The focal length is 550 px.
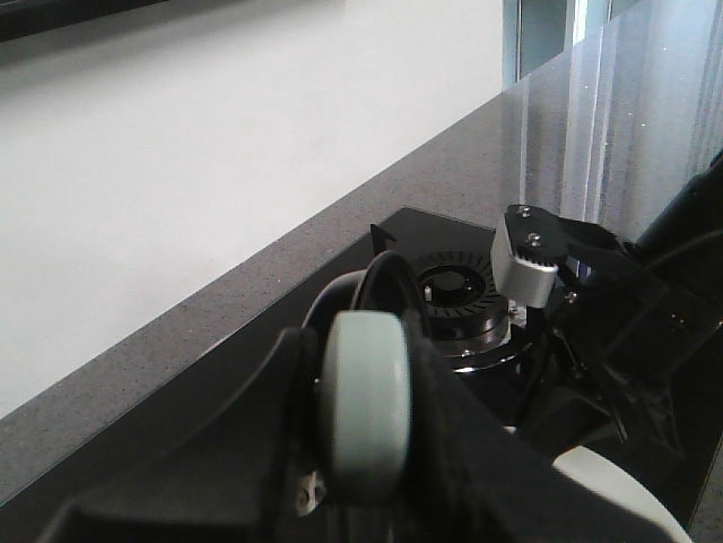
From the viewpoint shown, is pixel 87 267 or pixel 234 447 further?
pixel 87 267

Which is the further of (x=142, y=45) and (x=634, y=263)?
(x=142, y=45)

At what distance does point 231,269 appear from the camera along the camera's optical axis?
2.253 feet

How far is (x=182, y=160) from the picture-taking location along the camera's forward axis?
1.892 ft

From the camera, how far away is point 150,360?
566 mm

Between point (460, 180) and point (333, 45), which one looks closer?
point (333, 45)

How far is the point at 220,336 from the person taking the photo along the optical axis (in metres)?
0.583

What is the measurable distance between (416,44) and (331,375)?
0.807 meters

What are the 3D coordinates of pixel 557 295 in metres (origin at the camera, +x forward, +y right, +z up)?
(0.300, 0.105, -0.027)

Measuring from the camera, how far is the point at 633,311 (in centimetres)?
27.6

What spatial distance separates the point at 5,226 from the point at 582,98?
3.064 feet

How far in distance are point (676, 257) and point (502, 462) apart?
0.234 metres

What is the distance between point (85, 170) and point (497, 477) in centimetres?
51.7

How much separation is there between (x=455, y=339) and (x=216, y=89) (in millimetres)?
355

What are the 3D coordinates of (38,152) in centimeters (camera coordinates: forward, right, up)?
(46.7, -27.0, 7.9)

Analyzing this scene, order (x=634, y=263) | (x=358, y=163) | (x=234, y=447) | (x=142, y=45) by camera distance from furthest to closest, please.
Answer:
1. (x=358, y=163)
2. (x=142, y=45)
3. (x=634, y=263)
4. (x=234, y=447)

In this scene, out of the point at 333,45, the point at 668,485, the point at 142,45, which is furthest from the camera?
the point at 333,45

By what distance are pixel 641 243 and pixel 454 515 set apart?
0.839ft

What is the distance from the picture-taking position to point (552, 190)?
2.452 ft

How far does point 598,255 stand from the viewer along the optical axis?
0.275 meters

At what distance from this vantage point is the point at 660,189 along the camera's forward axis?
2.344ft

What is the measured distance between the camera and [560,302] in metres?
0.299

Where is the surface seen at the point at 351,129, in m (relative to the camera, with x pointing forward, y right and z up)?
(0.772, -0.015, 0.163)
